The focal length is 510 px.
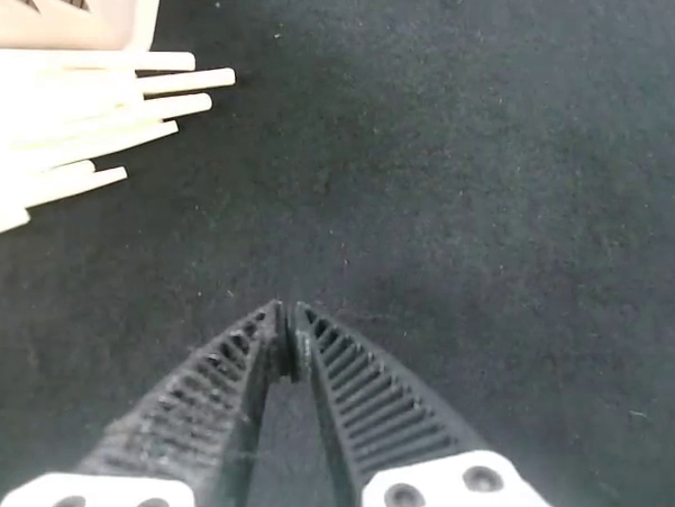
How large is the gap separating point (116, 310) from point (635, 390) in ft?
0.58

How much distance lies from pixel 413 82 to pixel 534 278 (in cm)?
8.9

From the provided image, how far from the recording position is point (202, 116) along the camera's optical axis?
0.634 ft

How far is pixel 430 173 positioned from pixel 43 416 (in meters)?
0.15

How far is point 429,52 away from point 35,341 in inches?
7.11

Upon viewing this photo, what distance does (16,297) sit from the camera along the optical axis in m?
0.17

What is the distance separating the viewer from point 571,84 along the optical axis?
209mm

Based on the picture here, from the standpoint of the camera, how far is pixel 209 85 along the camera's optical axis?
0.20 meters

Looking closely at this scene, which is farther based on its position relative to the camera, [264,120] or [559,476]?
[264,120]

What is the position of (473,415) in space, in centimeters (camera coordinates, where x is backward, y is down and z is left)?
(-16.9, 5.3, -4.4)

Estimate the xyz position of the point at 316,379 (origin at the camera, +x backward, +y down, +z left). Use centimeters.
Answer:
(-11.6, 2.9, 0.5)

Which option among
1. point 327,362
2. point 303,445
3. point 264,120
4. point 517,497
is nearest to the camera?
point 517,497

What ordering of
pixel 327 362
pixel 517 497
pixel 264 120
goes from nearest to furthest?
pixel 517 497 → pixel 327 362 → pixel 264 120

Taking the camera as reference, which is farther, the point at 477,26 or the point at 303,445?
the point at 477,26

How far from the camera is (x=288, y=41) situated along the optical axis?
206 mm

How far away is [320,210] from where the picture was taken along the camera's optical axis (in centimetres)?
18.6

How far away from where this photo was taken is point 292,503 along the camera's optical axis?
6.15 inches

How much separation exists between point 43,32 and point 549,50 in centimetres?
19.2

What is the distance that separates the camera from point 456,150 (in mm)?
197

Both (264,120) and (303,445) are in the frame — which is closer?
(303,445)

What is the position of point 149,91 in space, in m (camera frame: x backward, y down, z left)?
(-0.188, -0.060, 0.069)

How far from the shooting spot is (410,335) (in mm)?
175

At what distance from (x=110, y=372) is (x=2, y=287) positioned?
0.157 feet
